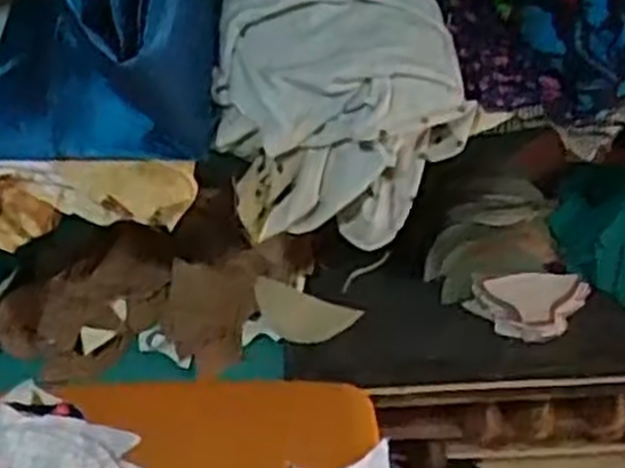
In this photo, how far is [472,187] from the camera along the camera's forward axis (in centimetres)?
96.2

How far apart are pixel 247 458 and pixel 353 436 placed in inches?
3.40

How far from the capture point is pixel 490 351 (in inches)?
33.44

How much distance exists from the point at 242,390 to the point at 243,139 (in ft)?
0.681

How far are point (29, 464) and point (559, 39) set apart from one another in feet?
1.705

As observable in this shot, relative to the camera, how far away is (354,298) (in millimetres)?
910

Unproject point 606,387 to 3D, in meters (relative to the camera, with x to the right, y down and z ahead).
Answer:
(0.286, 0.149, 0.878)

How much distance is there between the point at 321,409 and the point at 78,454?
0.194m

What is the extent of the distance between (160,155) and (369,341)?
1.023 ft

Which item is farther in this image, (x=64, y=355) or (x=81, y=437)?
(x=64, y=355)

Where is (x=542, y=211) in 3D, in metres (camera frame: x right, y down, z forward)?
(0.233, -0.023, 0.911)

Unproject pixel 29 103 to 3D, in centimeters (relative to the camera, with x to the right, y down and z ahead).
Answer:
(-21.7, -10.0, 67.5)

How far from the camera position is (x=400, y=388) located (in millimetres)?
844

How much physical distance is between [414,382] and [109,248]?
33.8 cm

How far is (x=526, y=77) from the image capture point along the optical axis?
2.224 feet

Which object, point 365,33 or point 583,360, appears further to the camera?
point 583,360

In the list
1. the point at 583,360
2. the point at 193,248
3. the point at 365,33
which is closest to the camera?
the point at 365,33

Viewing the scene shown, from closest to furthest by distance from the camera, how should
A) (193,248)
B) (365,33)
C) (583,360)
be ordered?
(365,33)
(583,360)
(193,248)

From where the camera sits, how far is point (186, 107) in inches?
26.40

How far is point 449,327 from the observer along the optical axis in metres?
0.873

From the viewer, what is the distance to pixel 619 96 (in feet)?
2.161

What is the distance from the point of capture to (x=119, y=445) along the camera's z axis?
70.3 cm
